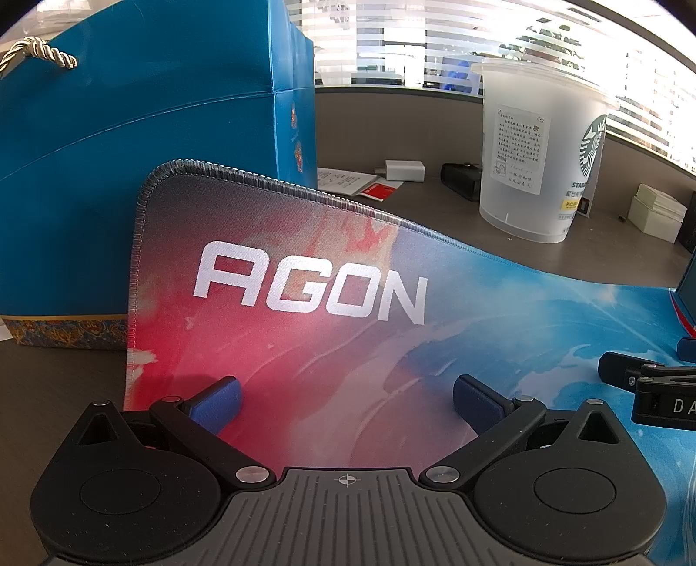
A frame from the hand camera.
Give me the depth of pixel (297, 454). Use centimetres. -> 13.3 cm.
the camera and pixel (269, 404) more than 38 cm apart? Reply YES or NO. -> NO.
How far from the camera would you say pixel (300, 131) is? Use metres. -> 0.243 m.
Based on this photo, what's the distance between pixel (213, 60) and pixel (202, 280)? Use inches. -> 3.6 in.
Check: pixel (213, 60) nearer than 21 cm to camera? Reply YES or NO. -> YES.
